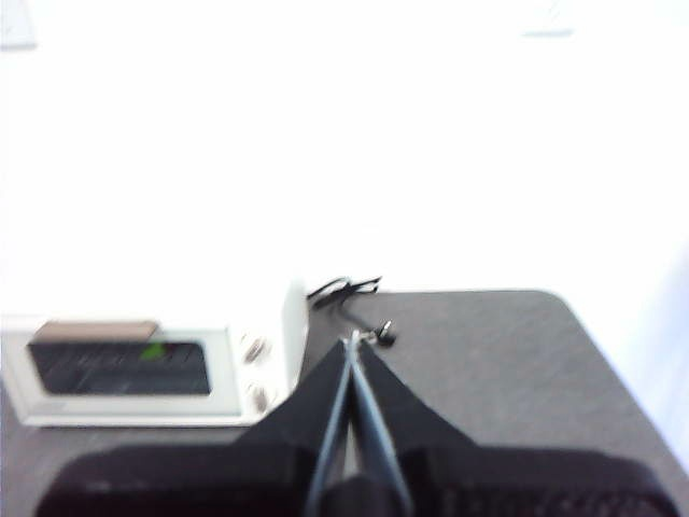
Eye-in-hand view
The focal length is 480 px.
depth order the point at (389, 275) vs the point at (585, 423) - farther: The point at (389, 275).
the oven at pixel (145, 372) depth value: 63.0 cm.
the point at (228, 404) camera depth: 63.5 cm.
